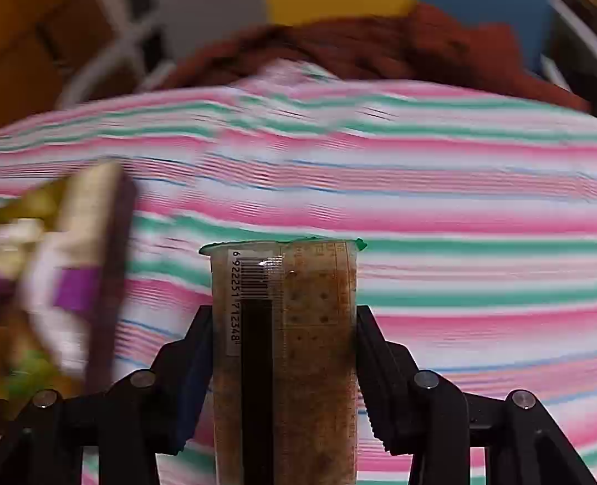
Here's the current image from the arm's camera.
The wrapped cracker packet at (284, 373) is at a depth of 10 centimeters.
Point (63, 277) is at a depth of 26 centimeters.
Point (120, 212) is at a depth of 30 centimeters.
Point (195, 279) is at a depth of 28 centimeters.
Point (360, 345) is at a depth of 10 centimeters.
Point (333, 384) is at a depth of 10 centimeters.
